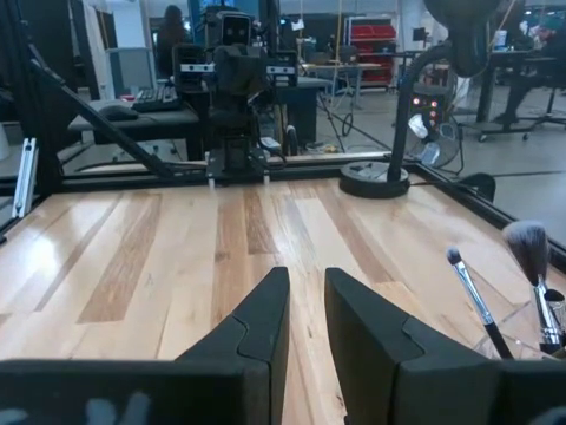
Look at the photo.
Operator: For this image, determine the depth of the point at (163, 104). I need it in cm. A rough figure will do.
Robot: 117 cm
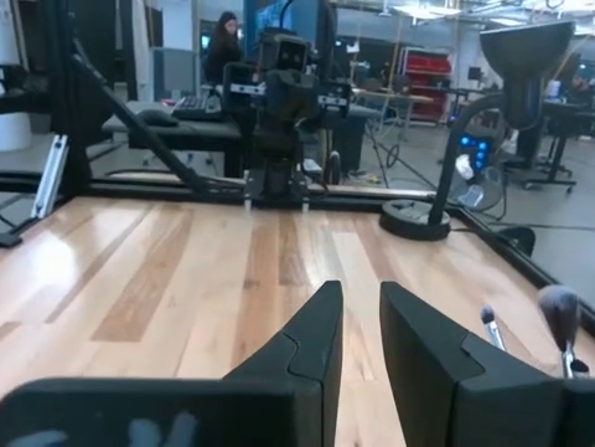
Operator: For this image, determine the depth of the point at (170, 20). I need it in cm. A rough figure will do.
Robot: 437 cm
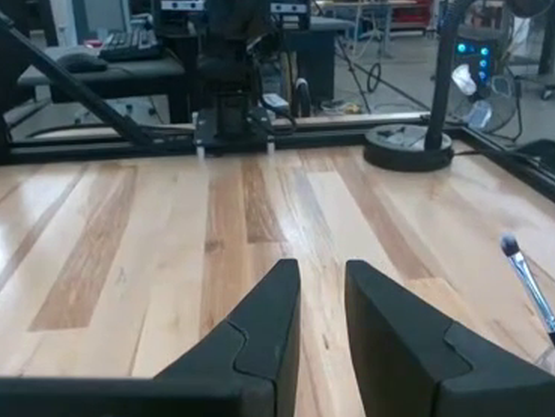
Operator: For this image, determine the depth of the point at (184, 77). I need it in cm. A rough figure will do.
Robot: 110 cm
